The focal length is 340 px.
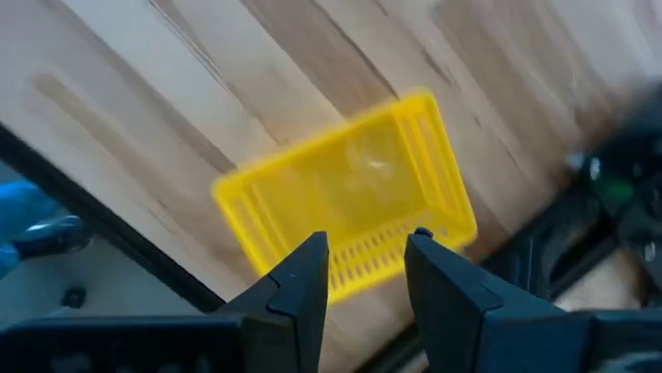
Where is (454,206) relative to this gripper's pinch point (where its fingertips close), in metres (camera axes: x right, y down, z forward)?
(0.080, -0.003, 0.151)

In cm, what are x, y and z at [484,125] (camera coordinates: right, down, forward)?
(12.5, -5.1, 28.3)

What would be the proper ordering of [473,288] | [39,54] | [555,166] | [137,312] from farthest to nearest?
[137,312], [555,166], [39,54], [473,288]

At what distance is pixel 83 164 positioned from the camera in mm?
252

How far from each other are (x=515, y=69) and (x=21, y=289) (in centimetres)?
119.7

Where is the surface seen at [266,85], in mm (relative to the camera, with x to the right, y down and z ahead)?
(-53, -76, 254)

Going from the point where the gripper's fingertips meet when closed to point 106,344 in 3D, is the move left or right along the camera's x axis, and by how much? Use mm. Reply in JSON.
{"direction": "left", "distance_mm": 35}

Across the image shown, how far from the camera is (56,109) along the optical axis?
24.0 cm

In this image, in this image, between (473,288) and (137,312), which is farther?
(137,312)

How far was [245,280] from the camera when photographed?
0.292 m

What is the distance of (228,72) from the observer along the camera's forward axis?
9.76 inches

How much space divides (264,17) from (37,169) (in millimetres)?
203

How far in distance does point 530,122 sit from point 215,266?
0.971 feet

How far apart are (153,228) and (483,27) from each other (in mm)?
307

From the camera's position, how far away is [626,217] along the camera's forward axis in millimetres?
285

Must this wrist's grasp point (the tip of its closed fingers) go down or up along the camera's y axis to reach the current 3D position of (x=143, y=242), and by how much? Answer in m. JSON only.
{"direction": "down", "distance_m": 0.027}

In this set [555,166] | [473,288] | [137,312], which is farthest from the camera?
[137,312]

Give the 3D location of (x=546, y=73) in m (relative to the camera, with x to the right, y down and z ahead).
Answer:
(0.175, -0.095, 0.278)

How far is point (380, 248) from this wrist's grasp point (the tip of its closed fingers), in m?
0.169

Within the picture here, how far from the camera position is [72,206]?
10.17 inches

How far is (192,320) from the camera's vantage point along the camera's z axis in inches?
1.38

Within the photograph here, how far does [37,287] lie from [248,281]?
3.069 ft

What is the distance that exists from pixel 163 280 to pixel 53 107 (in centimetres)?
15.4

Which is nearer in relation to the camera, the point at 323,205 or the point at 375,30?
the point at 375,30

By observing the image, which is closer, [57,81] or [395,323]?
[57,81]

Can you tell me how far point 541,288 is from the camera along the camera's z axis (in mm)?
308

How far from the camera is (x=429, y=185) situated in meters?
0.281
